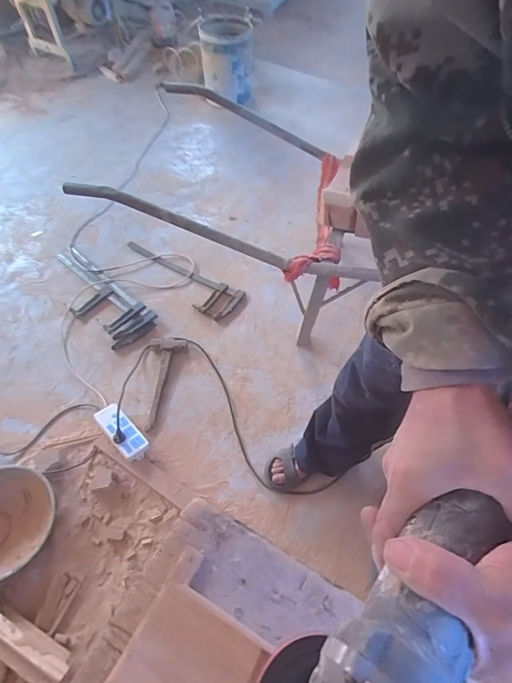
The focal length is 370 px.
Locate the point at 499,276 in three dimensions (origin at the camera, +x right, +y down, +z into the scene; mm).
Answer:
(181, -48, 277)

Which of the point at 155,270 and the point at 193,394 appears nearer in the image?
the point at 193,394

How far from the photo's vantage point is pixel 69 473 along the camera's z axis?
1082 mm

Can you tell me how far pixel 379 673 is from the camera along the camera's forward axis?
0.628ft

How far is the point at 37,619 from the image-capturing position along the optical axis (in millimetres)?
880

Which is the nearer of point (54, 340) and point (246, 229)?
point (54, 340)

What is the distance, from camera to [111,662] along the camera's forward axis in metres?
0.348

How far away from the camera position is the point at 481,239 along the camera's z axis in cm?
28.0

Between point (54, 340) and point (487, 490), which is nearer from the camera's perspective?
point (487, 490)

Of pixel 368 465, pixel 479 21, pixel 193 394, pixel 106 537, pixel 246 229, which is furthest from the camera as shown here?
pixel 246 229

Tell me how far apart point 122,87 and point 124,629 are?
103.46 inches

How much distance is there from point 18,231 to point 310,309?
130.4 centimetres

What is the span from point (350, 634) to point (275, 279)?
1.383 metres

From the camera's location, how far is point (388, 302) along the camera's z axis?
29.5 cm

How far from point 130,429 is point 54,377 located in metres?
0.354

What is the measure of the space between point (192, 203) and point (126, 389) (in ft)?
3.220

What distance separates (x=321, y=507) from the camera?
1069mm

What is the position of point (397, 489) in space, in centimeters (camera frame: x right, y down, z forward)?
(10.0, 10.4, 26.2)

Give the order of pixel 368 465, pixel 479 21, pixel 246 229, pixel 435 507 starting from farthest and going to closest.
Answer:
1. pixel 246 229
2. pixel 368 465
3. pixel 435 507
4. pixel 479 21

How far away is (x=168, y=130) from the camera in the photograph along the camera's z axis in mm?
2034

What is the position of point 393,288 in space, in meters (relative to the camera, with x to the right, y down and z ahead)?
(0.108, -0.042, 0.293)

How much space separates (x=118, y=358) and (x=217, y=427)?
16.89 inches

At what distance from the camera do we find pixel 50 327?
1353 millimetres
